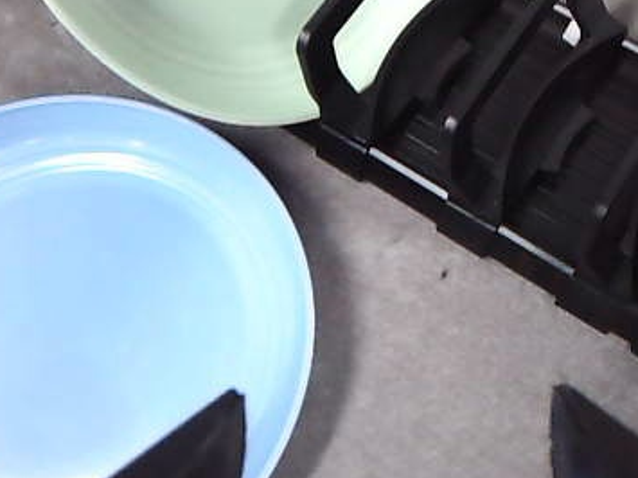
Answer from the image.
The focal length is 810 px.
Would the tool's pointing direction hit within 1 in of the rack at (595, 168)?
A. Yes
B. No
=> B. No
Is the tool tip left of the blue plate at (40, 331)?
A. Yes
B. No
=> B. No
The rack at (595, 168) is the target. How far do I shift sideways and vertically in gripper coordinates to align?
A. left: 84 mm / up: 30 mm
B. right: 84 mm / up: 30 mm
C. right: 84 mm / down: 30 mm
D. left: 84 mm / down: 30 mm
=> C. right: 84 mm / down: 30 mm
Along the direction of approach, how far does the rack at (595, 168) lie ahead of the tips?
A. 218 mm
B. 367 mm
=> A. 218 mm
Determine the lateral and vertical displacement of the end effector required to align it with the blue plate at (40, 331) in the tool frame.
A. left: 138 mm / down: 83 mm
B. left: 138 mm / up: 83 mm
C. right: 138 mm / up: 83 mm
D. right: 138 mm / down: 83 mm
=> A. left: 138 mm / down: 83 mm
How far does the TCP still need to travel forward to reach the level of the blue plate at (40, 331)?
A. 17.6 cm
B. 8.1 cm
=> A. 17.6 cm
